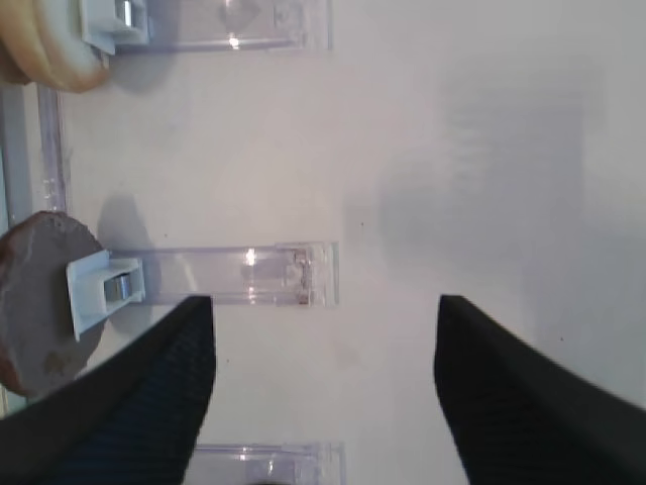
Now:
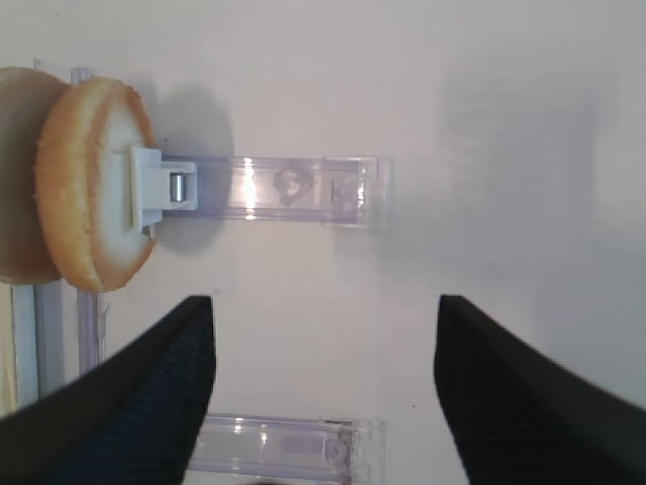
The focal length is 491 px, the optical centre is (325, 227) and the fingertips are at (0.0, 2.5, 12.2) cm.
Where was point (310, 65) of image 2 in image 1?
out of view
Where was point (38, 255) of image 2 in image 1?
out of view
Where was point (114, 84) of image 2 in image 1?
out of view
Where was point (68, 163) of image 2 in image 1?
out of view
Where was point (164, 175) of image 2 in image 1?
out of view
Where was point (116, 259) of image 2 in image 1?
[66, 55]
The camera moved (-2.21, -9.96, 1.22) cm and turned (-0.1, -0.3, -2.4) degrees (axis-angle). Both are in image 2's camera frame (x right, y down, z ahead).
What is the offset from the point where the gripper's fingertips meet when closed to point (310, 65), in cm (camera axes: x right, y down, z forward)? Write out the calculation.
In image 1: out of view, so can't triangulate
Depth ≈ 25.4 cm
Right of the camera = (x − centre x) × depth ÷ focal length = (310 − 325) × 25.4 ÷ 491 = -0.8 cm
Down from the camera = (y − centre y) × depth ÷ focal length = (65 − 227) × 25.4 ÷ 491 = -8.4 cm
Offset = (right, down, depth) − fingertips = (-0.8, -8.4, 25.4) − (0.0, 2.5, 12.2) = (-0.8, -10.9, 13.2) cm
Between the fingers? no
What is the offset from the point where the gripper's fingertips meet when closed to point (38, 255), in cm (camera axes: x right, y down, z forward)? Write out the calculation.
In image 1: out of view, so can't triangulate
Depth ≈ 21.0 cm
Right of the camera ≈ -12.1 cm
Down from the camera ≈ 1.2 cm
Offset = (right, down, depth) − fingertips = (-12.1, 1.2, 21.0) − (0.0, 2.5, 12.2) = (-12.1, -1.3, 8.8) cm
Between the fingers? no
